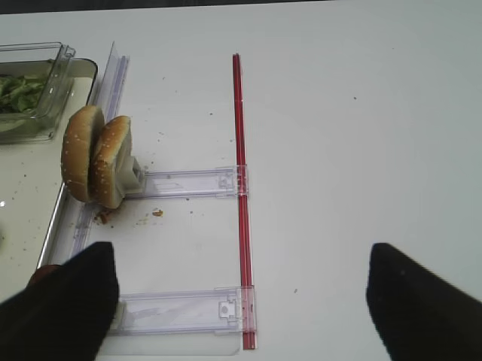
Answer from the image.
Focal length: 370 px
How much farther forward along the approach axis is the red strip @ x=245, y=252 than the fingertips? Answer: Roughly 7.6 in.
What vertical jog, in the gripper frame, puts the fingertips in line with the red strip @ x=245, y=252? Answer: 4.9 in down.
